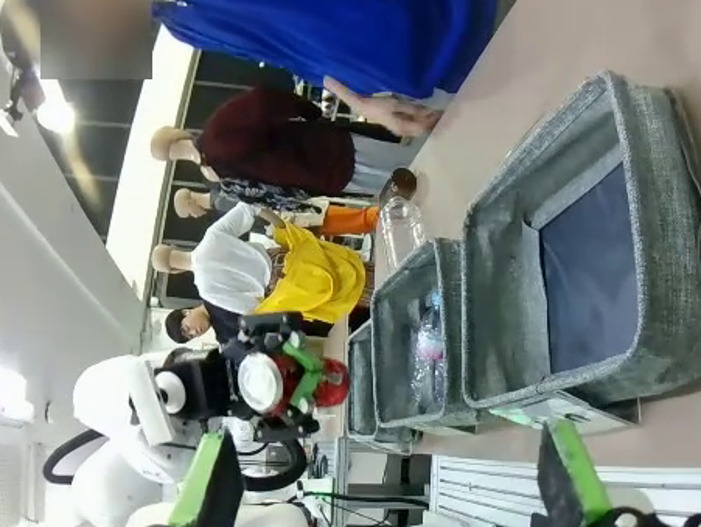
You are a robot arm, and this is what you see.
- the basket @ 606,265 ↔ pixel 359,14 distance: 0.60 m
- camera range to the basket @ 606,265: 0.46 m
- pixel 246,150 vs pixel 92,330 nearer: Pixel 246,150
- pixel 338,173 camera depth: 2.45 m
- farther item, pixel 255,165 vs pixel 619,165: Pixel 255,165
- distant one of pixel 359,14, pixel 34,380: Pixel 34,380
